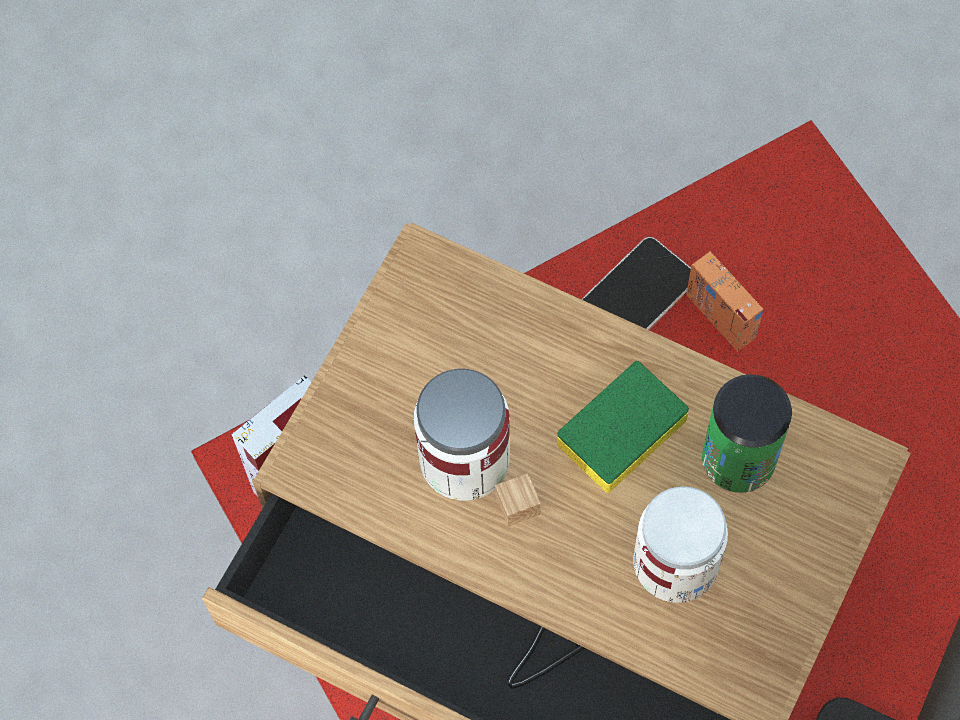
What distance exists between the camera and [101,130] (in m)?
2.972

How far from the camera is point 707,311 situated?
2.145 meters

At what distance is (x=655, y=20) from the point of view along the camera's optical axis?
302.9 cm

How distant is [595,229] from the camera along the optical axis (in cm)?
288.9

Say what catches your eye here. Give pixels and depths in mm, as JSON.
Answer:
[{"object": "sponge", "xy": [622, 426], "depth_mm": 1752}, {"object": "box", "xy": [724, 301], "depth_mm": 2084}]

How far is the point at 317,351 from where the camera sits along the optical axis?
2.821 m

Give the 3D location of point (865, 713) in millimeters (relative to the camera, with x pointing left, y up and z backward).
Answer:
(-385, -353, -1973)

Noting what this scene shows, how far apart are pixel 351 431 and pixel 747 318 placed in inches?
19.70

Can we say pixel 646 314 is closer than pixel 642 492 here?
No

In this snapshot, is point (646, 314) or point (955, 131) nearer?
point (646, 314)

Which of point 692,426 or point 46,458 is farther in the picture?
point 46,458

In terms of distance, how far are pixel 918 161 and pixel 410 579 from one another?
1.394m

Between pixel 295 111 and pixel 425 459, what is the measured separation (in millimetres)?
1376

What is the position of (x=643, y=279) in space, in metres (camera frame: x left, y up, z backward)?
(-0.179, 0.088, -2.170)

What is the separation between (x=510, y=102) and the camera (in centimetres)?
297.7

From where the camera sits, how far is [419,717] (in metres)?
1.729

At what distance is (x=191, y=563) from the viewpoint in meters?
2.700

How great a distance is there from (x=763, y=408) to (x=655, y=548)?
150mm
